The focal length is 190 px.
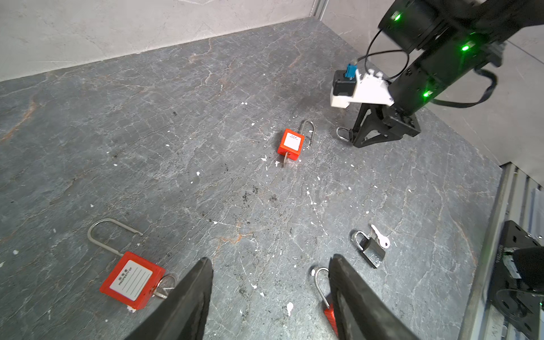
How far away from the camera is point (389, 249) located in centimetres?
31.2

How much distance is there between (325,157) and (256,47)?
1.095 ft

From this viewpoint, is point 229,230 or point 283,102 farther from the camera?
point 283,102

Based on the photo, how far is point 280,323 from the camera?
0.762ft

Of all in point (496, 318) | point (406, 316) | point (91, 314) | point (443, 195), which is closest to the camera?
point (91, 314)

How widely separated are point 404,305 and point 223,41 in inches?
23.86

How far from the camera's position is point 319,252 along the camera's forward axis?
284 mm

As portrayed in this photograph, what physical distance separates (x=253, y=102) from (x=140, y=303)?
339 mm

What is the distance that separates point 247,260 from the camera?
0.257m

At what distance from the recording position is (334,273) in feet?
0.274

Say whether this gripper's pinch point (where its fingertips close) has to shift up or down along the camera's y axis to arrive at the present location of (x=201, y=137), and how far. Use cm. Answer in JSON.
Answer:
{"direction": "up", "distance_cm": 9.0}

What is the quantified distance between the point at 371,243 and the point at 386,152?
8.45 inches

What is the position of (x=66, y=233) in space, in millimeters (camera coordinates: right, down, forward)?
(-243, 81, 226)

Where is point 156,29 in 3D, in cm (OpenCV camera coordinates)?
(-24.6, -26.2, 40.6)

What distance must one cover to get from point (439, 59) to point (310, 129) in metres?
0.216

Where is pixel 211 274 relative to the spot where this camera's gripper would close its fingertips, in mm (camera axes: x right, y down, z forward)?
(-29, 1, -1)

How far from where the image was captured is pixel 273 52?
511 millimetres

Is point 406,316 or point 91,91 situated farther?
point 91,91

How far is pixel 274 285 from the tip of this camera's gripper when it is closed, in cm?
18.6

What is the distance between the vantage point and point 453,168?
1.479 ft

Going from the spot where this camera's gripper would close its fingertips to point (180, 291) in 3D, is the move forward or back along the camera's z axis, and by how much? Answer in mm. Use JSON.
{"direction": "back", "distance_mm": 26}

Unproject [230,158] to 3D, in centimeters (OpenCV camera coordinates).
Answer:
(-7.0, -0.4, 32.6)

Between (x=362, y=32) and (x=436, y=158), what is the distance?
1.493 ft

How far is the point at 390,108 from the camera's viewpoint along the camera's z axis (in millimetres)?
297

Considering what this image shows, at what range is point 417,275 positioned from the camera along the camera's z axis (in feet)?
0.992

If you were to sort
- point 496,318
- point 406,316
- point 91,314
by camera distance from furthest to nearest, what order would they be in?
point 496,318 > point 406,316 > point 91,314

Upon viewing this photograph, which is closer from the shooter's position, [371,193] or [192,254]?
[192,254]
